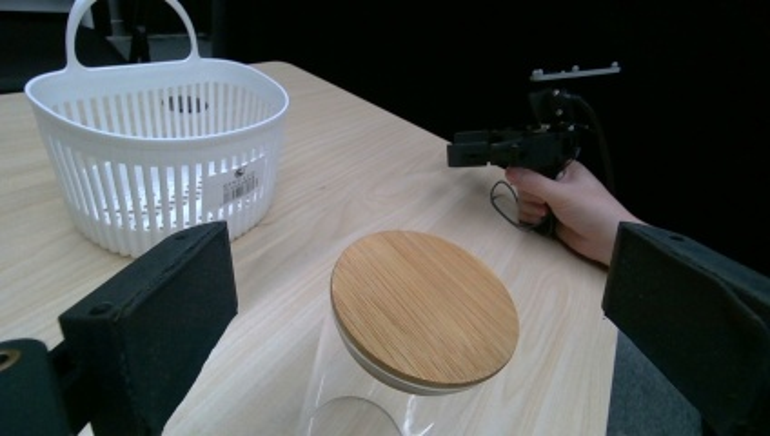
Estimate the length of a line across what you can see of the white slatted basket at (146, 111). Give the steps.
Real span ≈ 16.1 cm
Edges: (77, 224), (210, 58)
Span in pixels = √((210 − 77)² + (224 − 58)²) = 213 px
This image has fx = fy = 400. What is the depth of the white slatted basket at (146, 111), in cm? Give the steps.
Distance = focal length × real span / span in pixels = 400 × 16.1 / 213 = 30.2 cm
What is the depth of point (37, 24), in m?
1.012
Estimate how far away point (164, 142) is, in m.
0.217
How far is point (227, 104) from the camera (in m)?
0.351
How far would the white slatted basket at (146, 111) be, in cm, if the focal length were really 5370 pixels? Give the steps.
Distance = focal length × real span / span in pixels = 5370 × 16.1 / 213 = 405.9 cm
